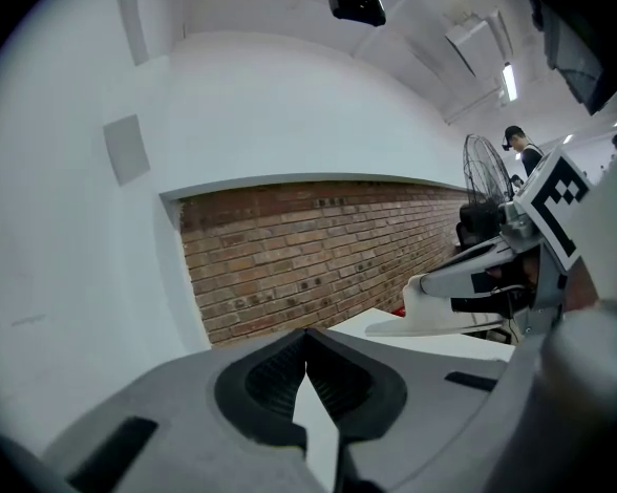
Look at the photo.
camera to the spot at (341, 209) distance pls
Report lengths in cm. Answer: 93.4 cm
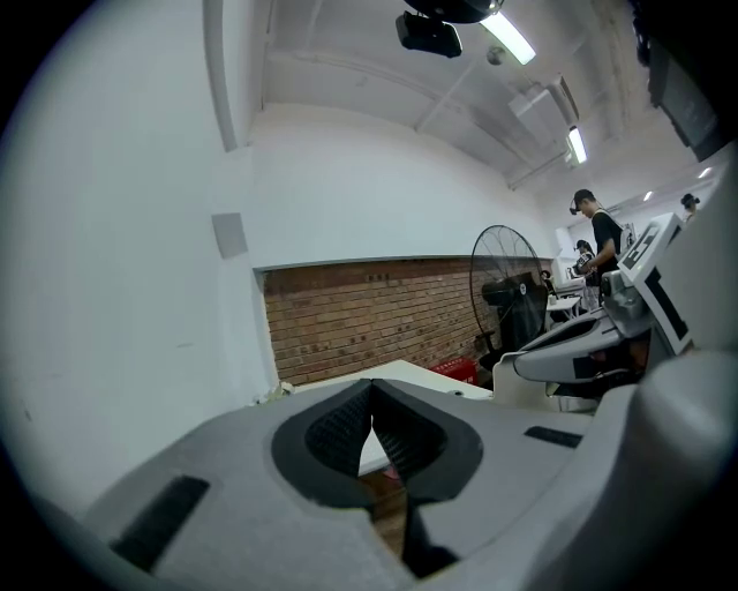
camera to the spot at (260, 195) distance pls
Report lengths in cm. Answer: 89.7 cm
